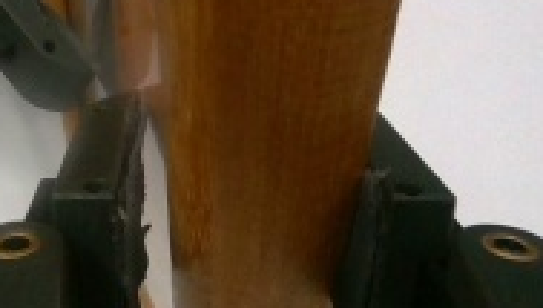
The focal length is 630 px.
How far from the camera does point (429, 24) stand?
0.954 feet

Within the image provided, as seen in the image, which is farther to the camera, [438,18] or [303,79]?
[438,18]

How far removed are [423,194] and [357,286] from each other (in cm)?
1.5

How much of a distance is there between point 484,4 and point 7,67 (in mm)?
228

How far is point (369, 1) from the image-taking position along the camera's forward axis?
0.210 ft

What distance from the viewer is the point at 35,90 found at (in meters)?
0.15

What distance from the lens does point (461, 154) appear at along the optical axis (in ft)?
0.82

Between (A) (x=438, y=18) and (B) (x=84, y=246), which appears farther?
(A) (x=438, y=18)

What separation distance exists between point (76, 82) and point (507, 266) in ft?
0.34

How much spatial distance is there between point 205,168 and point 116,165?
1.5 cm

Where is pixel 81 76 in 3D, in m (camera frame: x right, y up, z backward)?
(-0.045, 0.018, -0.142)

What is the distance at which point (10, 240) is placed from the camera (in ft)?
0.22

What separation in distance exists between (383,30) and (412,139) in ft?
0.61

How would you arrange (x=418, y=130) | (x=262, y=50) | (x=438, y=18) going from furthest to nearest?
1. (x=438, y=18)
2. (x=418, y=130)
3. (x=262, y=50)

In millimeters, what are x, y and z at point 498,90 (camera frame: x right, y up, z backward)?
(89, 26, -269)

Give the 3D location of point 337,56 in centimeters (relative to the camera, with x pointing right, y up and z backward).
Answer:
(0.7, 1.0, -6.7)

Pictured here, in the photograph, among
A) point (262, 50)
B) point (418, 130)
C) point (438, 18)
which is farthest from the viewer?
point (438, 18)

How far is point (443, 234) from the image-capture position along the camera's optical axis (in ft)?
0.26

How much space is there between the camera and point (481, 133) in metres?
0.26

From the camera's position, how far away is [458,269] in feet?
0.24

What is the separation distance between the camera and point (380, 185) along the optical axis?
7.9cm

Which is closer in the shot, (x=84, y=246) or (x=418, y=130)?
(x=84, y=246)
